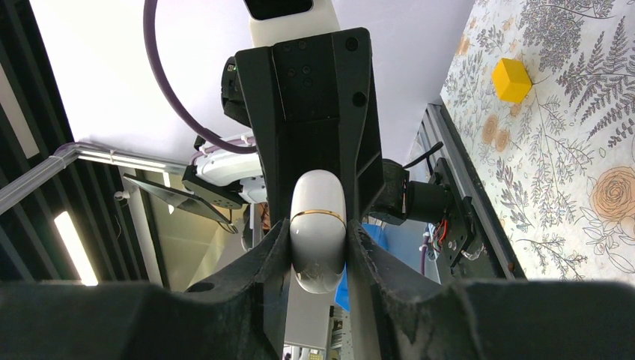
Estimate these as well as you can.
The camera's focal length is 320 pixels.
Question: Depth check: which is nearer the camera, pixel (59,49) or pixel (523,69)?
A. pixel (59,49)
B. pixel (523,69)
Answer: B

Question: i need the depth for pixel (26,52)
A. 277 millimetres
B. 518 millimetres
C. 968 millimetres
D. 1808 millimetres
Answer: D

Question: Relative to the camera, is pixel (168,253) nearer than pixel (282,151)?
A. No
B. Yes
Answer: A

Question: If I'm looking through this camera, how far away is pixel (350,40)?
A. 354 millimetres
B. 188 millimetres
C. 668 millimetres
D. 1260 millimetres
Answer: B

